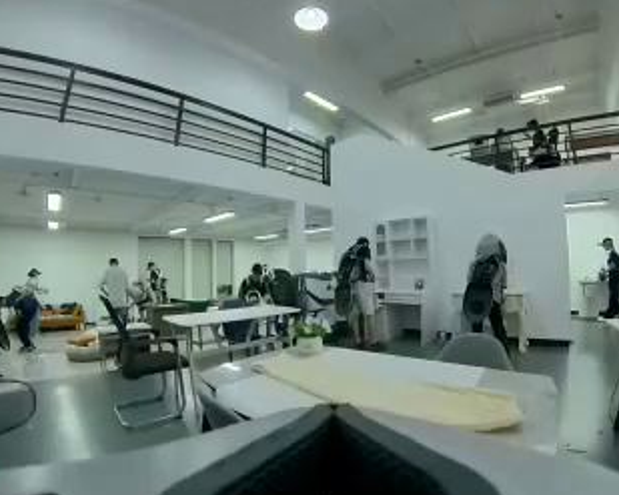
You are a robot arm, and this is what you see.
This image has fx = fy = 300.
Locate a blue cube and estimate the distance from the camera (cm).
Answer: I can't see the blue cube here.
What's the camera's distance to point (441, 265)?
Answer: 437 cm
